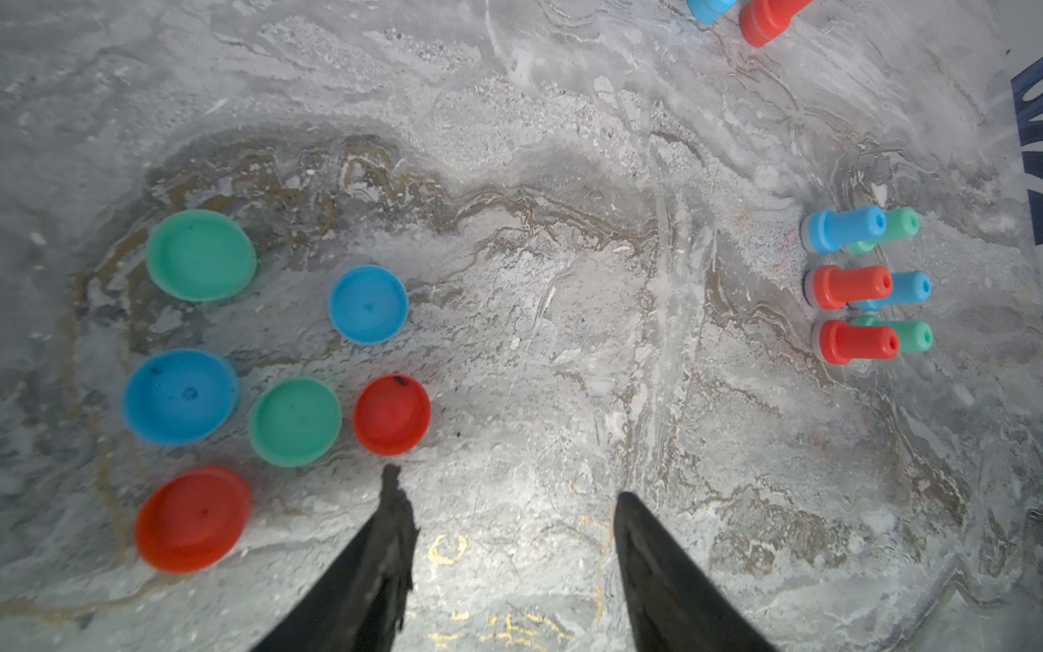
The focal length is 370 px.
Depth-wise, which is further back, the grey marbled bench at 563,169 or the green cap at 294,422?
Probably the grey marbled bench.
How wide is the red cap at 392,414 where the fingers would close on it? A rough figure will do.
Roughly 1 inch.
What's the distance to the blue cap at 368,305 from the camera position? A rough figure will do.
The depth is 5 inches.
